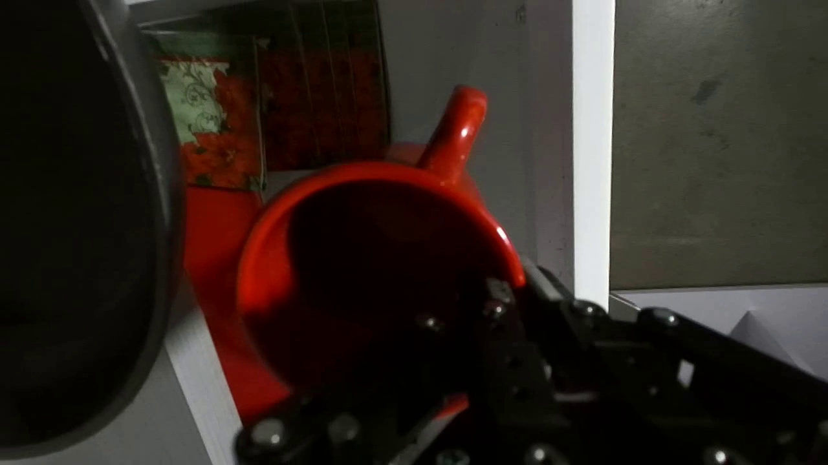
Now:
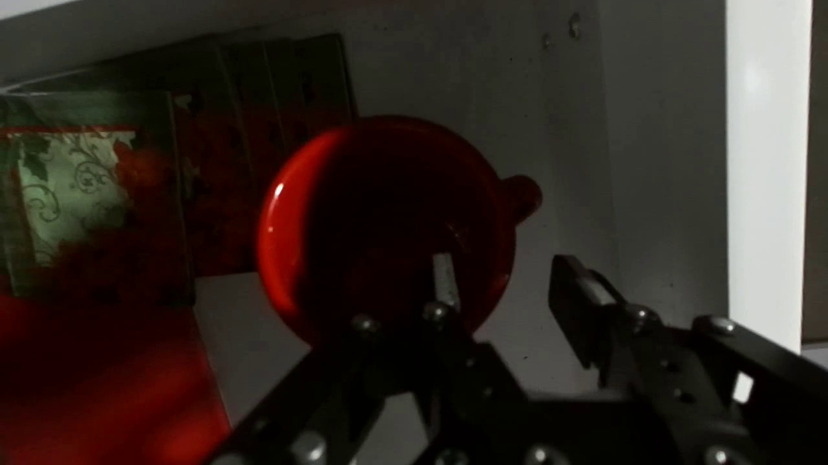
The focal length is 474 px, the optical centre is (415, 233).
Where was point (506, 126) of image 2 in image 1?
[489, 72]
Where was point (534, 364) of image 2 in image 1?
hidden
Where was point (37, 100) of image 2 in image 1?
[162, 37]
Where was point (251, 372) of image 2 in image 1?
hidden
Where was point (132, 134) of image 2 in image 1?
[227, 65]
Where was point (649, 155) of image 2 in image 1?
[542, 96]
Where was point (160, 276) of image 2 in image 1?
[242, 169]
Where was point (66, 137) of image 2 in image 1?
[181, 64]
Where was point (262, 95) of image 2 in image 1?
[320, 41]
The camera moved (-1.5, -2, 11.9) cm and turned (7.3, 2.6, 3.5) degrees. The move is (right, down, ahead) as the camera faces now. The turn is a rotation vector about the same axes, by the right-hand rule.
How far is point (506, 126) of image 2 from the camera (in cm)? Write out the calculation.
Same point in image 1: (489, 72)
Lens distortion: small
With the camera's turn undone = (489, 72) rotated by (-7.3, -2.6, -3.5) degrees = (457, 134)
Disparity in x = 457 - 506 = -49 px
Pixels from centre = 457 - 415 = 42 px
Depth = (focal length * move right - pixels from centre * move ahead) / disparity = (474 * (-1.5) - 42 * 11.9) / (-49) = (-711 - 499.8) / (-49) = -1210.8 / (-49) = 24.7 cm
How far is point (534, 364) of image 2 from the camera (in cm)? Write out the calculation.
Same point in image 1: hidden, so can't triangulate
Depth: about 28.6 cm
